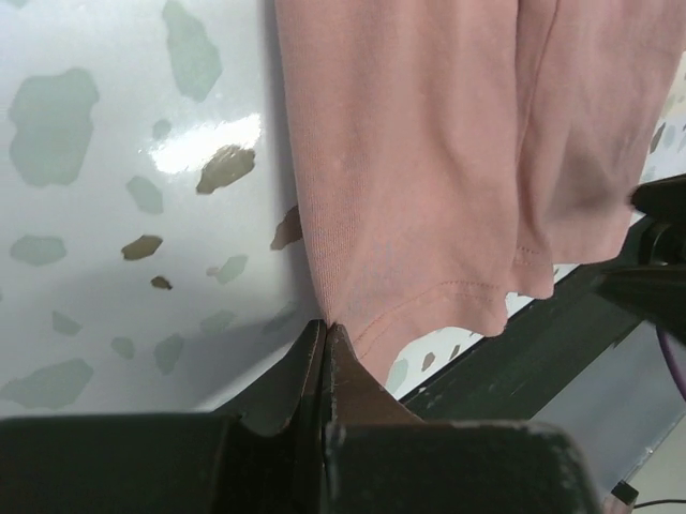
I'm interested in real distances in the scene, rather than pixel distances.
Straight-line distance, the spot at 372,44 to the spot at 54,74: 0.083 m.
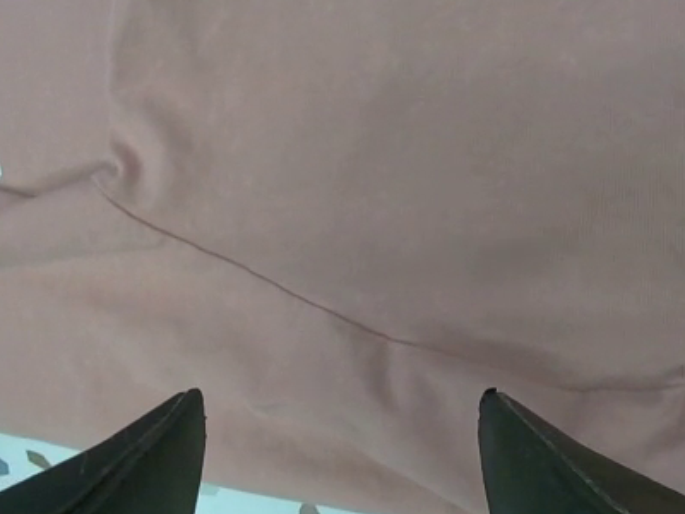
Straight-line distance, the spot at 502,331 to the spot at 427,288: 0.028 m.
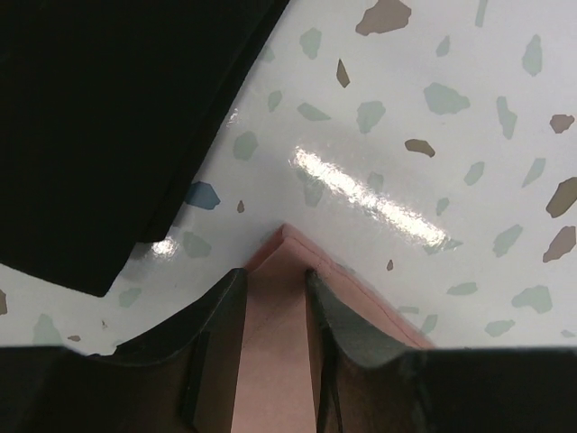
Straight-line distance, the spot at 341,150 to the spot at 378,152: 0.016 m.
